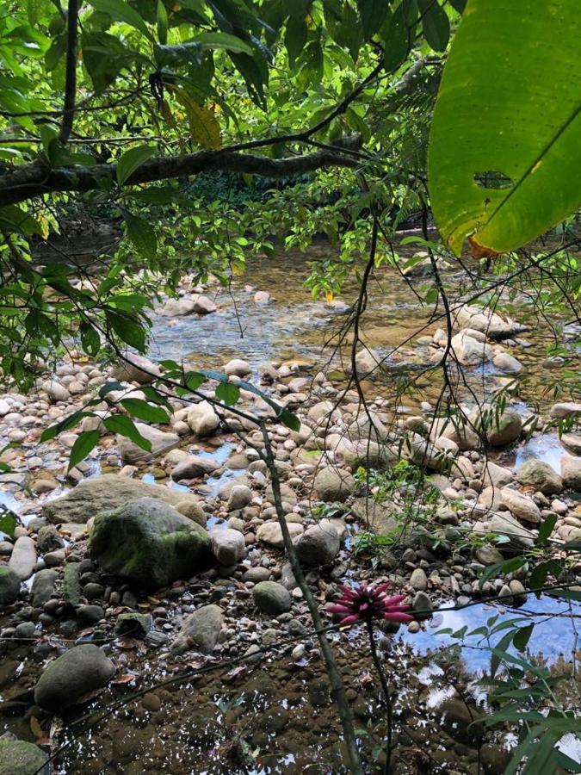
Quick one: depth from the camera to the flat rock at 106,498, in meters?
Roughly 3.451 meters.

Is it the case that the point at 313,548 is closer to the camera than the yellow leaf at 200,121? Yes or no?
No.

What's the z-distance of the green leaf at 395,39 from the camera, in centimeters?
Roughly 138.5 centimeters.

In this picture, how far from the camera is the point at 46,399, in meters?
Roughly 4.948 meters.

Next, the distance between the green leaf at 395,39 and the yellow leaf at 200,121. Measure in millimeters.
Roughly 384 millimeters.

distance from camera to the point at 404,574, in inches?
Roughly 113.3 inches.

